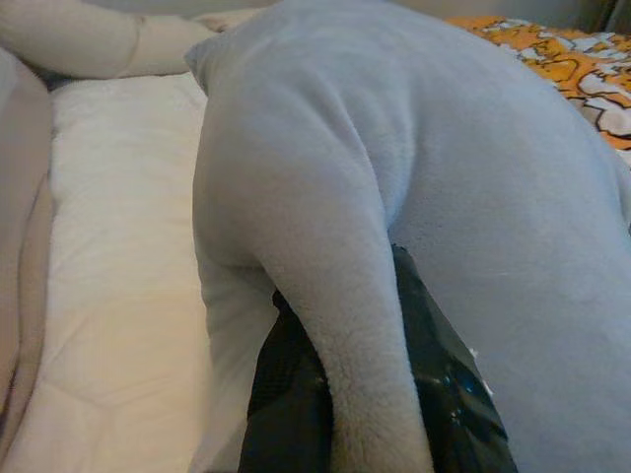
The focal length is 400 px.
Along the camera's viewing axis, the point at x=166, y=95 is 85.2 centimetres out.
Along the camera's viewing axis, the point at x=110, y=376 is 32.8 centimetres out.
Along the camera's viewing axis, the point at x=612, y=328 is 9.4 centimetres out.
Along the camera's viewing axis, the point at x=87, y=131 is 71.1 centimetres out.
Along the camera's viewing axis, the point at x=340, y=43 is 12.9 centimetres out.
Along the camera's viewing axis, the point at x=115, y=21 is 90.0 centimetres out.
